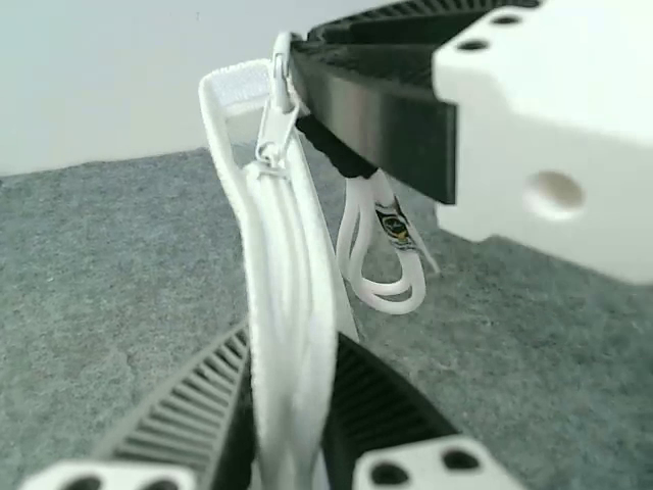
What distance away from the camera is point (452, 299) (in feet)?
1.07

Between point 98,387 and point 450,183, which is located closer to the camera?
point 450,183

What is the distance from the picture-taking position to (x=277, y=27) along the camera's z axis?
42.4 centimetres

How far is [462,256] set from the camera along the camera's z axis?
1.164 ft

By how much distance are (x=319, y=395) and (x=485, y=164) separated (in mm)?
56

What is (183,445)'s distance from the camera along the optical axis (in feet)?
0.26

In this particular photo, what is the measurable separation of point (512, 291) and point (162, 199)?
0.29 metres

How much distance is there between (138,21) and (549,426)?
0.43 metres

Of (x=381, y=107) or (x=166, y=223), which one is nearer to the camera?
(x=381, y=107)

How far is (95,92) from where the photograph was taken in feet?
1.38

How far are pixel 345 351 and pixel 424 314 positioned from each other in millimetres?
224

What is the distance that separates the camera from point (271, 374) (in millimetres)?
96

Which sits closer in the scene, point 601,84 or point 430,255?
point 601,84

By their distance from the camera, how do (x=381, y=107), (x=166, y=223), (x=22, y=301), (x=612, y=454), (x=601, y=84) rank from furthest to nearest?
(x=166, y=223)
(x=22, y=301)
(x=612, y=454)
(x=381, y=107)
(x=601, y=84)

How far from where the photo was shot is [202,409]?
0.287 feet

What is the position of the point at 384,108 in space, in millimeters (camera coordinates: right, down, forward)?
(11, -25, 83)

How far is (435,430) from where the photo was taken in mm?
81

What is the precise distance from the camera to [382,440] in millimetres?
81

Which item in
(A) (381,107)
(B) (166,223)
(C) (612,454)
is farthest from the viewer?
(B) (166,223)

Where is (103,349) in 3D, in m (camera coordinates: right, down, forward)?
(-0.142, 0.066, 0.297)

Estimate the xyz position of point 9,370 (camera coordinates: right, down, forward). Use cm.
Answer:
(-19.7, 7.7, 28.7)

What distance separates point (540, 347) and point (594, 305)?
0.06 metres

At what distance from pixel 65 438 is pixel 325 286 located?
9.27 inches
